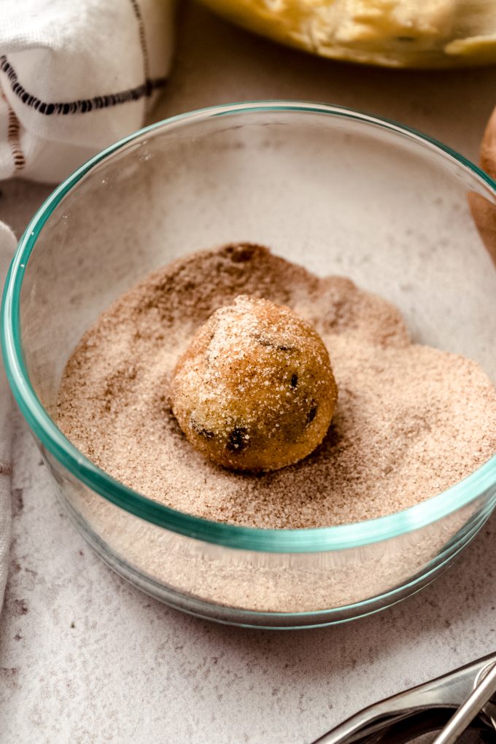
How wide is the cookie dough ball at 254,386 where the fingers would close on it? About 4.3 cm across.
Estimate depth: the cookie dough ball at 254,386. It's roughly 32.7 cm from the lens.
